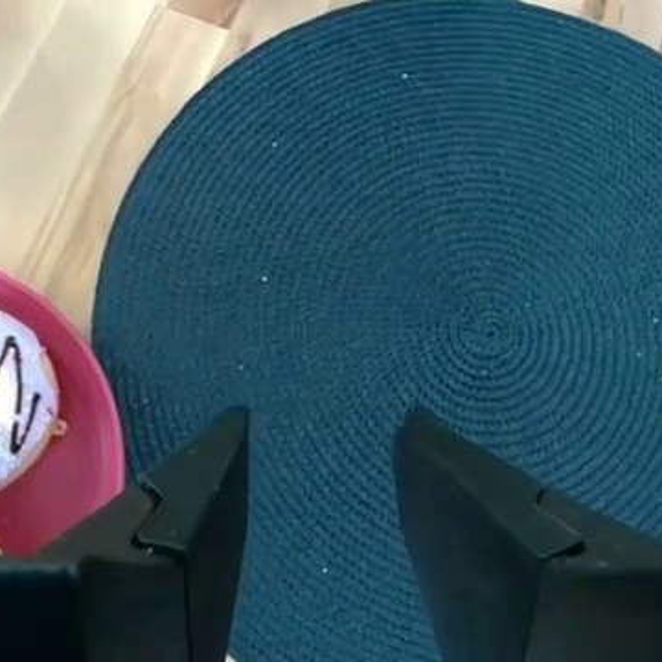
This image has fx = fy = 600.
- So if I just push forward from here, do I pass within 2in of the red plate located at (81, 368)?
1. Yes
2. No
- 2.
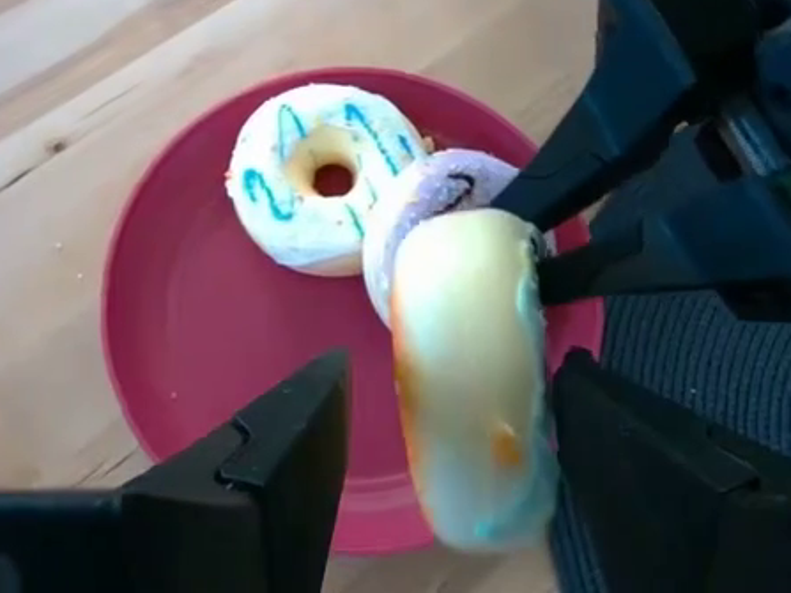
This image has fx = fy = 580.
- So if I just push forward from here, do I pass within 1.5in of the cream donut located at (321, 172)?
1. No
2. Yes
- 1.
